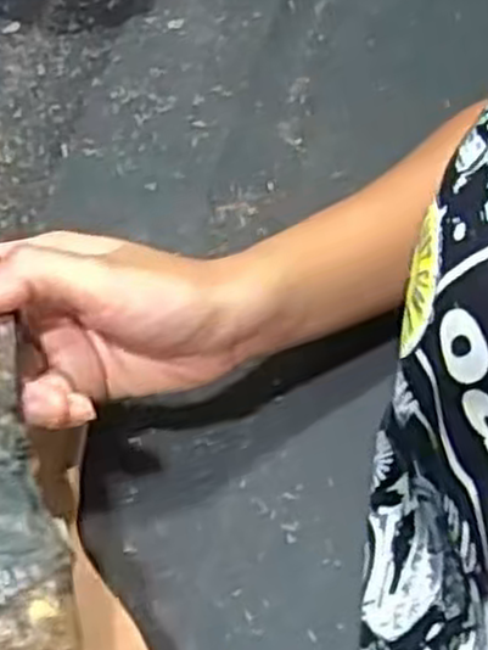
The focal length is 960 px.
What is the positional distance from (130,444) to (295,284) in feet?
0.38

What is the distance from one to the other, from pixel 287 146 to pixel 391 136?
0.06 m

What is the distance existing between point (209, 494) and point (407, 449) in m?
0.13

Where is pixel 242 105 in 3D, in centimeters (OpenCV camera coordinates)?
(-0.1, -12.5, 54.3)

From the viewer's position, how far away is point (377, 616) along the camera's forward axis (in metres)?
0.34

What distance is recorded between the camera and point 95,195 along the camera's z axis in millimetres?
509

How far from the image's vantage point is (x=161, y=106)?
0.54 meters

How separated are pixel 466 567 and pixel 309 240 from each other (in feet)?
0.49

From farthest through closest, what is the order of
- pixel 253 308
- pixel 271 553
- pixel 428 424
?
pixel 271 553
pixel 253 308
pixel 428 424

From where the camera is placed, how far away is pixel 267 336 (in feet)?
1.25

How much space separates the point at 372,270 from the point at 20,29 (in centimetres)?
33.0

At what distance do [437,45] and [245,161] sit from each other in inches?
5.71

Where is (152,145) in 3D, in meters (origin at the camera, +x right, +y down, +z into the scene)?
(-0.050, -0.098, 0.523)

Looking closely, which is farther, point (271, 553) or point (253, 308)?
point (271, 553)

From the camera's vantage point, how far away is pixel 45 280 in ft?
1.09

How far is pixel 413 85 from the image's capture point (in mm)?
552

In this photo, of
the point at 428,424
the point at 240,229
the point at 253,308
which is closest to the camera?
the point at 428,424

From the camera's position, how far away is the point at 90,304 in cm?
33.8

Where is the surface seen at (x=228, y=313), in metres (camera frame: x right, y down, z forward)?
(-0.006, -0.005, 0.361)

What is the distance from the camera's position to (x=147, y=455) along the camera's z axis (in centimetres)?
43.7

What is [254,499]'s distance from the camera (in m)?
0.43

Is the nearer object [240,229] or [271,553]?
[271,553]

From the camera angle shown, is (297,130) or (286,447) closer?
(286,447)
